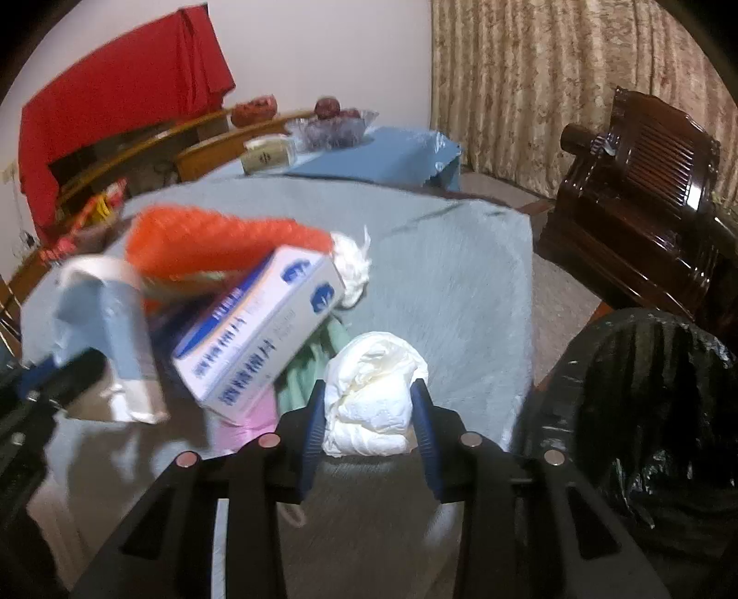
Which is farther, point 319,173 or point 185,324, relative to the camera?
point 319,173

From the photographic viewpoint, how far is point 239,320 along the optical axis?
5.44 inches

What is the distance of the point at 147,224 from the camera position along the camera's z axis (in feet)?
0.301

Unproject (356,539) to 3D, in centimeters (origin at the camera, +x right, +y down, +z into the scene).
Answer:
(-0.6, 11.1, 10.7)

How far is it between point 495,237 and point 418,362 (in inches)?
8.09

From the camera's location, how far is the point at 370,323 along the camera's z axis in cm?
21.3

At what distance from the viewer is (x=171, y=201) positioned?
54.1 cm

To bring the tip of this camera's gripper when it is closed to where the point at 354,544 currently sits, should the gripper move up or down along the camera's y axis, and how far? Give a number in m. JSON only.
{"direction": "down", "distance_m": 0.076}

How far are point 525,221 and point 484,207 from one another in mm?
55

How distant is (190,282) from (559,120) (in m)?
2.151

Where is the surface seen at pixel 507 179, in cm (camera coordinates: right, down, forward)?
(106.7, -103.8, 182.3)

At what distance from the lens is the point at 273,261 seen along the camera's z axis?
16.0 cm

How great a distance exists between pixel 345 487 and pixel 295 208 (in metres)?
0.361

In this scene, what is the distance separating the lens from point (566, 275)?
3.310 ft

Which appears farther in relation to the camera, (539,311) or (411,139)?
(539,311)

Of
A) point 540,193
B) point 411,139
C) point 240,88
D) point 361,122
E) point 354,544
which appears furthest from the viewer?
point 540,193

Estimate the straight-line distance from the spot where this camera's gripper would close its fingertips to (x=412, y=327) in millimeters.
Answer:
86

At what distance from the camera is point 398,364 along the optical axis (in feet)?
0.402

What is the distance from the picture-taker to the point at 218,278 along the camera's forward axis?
15.6 cm

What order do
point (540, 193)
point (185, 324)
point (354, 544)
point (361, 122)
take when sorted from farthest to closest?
point (540, 193) > point (361, 122) > point (185, 324) > point (354, 544)

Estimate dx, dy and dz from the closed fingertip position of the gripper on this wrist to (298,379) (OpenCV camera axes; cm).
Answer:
(-4.2, 0.2, 2.9)

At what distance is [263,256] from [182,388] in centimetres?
11.5

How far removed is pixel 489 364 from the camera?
0.168m

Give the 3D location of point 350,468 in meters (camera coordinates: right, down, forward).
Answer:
(-0.010, 0.083, 0.136)

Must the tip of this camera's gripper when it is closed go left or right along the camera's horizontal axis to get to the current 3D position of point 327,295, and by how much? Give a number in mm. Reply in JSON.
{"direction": "left", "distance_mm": 25}

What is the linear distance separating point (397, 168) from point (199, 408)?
0.577 meters

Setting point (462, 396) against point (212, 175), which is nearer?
point (462, 396)
